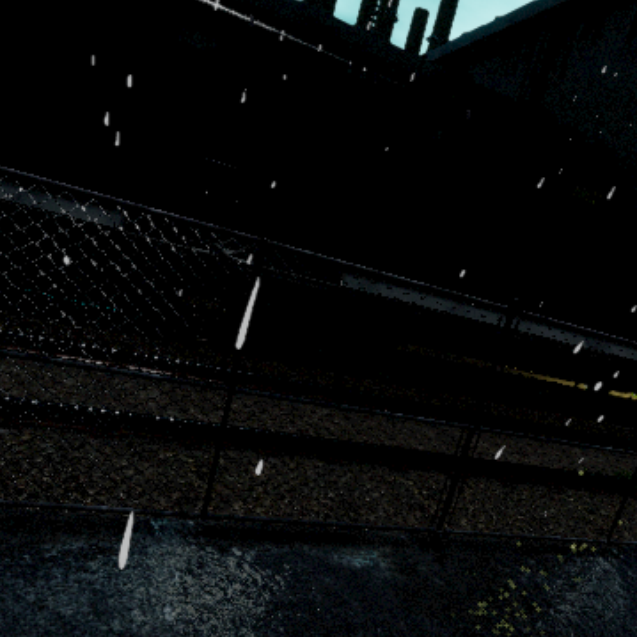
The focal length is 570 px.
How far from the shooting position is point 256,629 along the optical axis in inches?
128

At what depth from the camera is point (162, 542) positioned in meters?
3.95

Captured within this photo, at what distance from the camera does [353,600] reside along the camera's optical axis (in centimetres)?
371

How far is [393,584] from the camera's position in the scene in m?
4.01

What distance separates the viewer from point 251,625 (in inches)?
128

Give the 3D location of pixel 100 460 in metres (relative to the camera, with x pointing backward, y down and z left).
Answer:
(-4.66, 1.19, 1.73)

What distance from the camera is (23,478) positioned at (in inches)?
167

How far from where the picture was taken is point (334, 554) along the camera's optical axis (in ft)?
14.0

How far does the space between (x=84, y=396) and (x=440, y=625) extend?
13.6ft

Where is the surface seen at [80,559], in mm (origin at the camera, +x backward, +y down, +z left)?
(-3573, 1558, 1488)

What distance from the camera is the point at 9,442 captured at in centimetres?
459

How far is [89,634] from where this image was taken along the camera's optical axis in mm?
2955

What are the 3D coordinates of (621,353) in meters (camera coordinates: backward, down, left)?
(-11.44, 0.82, -6.46)
